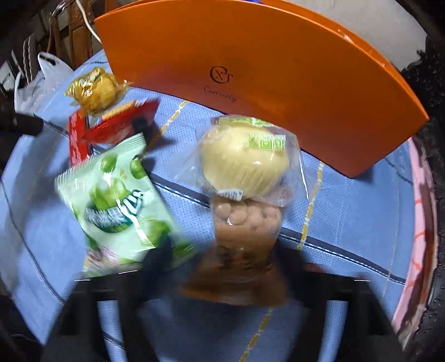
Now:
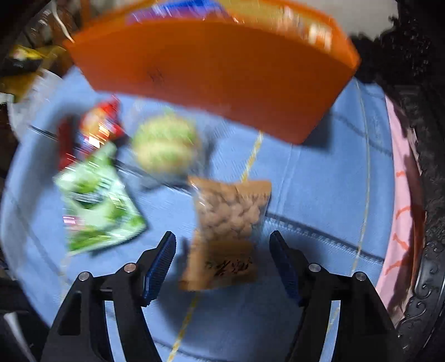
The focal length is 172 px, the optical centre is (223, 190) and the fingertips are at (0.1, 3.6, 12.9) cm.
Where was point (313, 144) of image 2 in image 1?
[360, 177]
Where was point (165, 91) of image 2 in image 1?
[227, 100]
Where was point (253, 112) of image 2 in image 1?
[321, 142]
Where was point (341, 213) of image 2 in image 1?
[378, 242]
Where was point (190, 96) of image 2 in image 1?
[257, 113]
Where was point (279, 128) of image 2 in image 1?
[340, 161]
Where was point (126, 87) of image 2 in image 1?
[169, 86]
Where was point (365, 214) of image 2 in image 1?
[394, 241]
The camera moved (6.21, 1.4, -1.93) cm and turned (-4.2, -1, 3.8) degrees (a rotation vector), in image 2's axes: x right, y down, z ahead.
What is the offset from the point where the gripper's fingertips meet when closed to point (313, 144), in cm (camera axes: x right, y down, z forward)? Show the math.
Match in image 1: (360, 177)
Lens distortion: too large to triangulate
Depth by eye ~ 17.0 cm
Right of the camera ~ 10.3 cm
Down from the camera ~ -5.2 cm
From the fingertips = (right, down, depth) - fingertips = (10.3, -5.2, 17.0) - (0.1, 3.6, 12.9) = (10.2, -8.8, 4.1) cm
Would closing now pinch that exact spot? no
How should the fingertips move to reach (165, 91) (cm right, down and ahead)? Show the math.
Match in image 1: (227, 100)
Lens distortion: too large to triangulate
Depth by eye ~ 15.8 cm
Right of the camera ~ -6.3 cm
Down from the camera ~ -10.8 cm
From the fingertips = (right, down, depth) - fingertips = (-6.3, -10.8, 15.8) - (0.1, 3.6, 12.9) = (-6.4, -14.4, 2.9) cm
Would closing now pinch that exact spot? no
